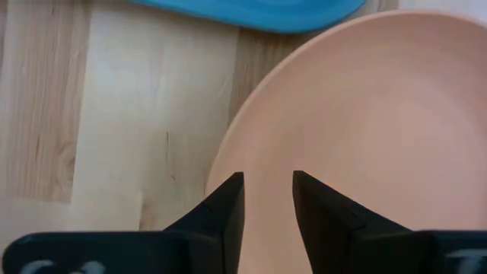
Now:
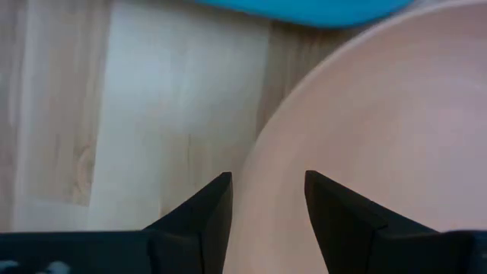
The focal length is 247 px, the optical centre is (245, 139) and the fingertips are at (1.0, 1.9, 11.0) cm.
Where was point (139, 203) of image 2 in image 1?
[120, 199]
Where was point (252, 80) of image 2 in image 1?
[222, 79]
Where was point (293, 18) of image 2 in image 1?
[260, 25]
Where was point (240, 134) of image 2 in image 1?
[212, 128]
